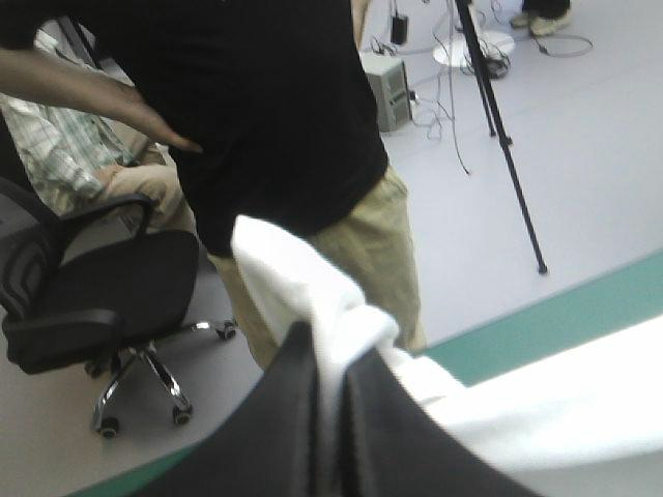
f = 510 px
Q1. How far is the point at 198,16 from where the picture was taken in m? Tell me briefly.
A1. About 0.68 m.

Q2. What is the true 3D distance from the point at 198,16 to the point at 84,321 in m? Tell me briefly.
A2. Roughly 1.07 m in a straight line.

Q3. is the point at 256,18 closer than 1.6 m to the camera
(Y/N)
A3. Y

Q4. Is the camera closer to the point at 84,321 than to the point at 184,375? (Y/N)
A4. Y

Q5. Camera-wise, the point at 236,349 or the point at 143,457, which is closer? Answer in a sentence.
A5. The point at 143,457 is closer.

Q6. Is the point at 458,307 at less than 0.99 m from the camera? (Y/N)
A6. N

